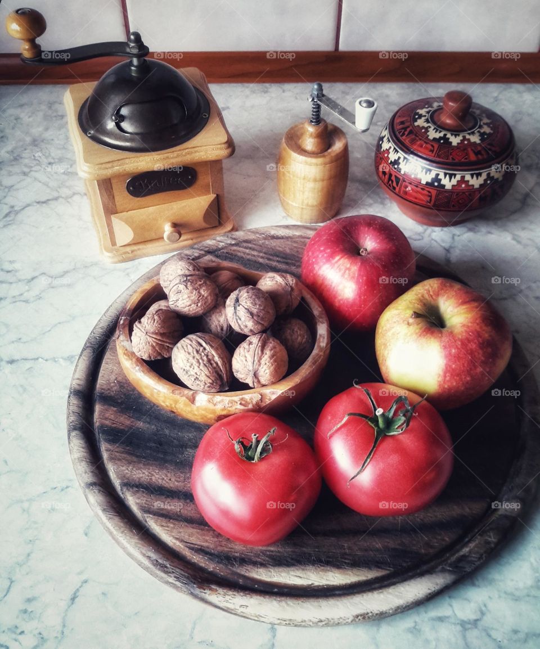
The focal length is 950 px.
* **the pile of walnuts depth (meters):** 0.611
* **true distance the pile of walnuts @ (223, 327) to the wooden bowl @ (219, 400) (meters):** 0.057
* **the ripe tomato @ (391, 446) observed depth (meters):** 0.550
* **measured distance the ripe tomato @ (391, 446) to the wooden pepper mill @ (319, 160) (meters):** 0.265
* **depth reading for the ceramic lidded jar @ (445, 159) (meters):** 0.711
